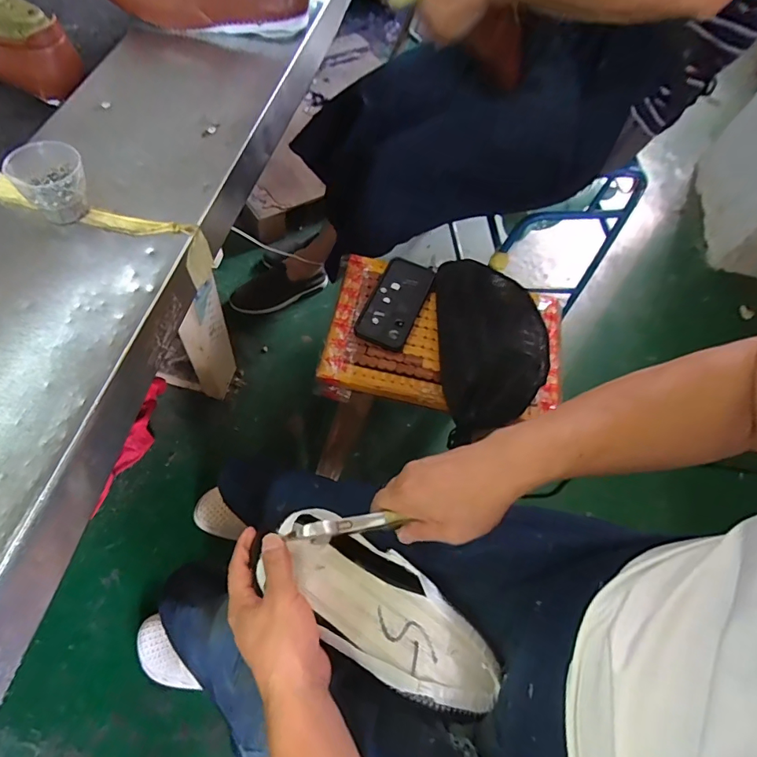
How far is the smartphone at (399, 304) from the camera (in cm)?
69.9
